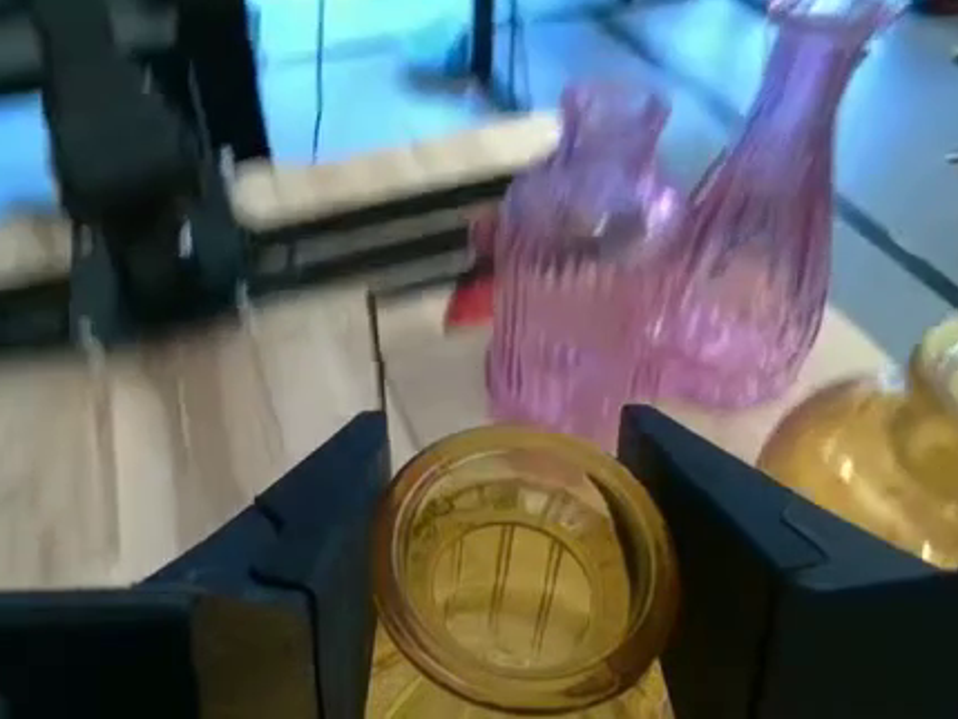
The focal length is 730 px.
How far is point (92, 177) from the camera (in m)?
0.41
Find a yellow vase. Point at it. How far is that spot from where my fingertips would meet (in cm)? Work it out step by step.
Where the fingertips would meet: pixel (507, 443), depth ≈ 10.9 cm
Yellow vase: pixel (523, 561), depth ≈ 9.0 cm
Forward = object depth − fingertip depth = 9.0 − 10.9 = -1.9 cm
Right of the fingertips ≈ 0.0 cm
Down from the fingertips ≈ 1.1 cm
Distance = √(forward² + right² + down²) = √((-1.9)² + 0.0² + 1.1²) = 2.2 cm
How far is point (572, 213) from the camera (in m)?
0.21
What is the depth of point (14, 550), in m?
0.40
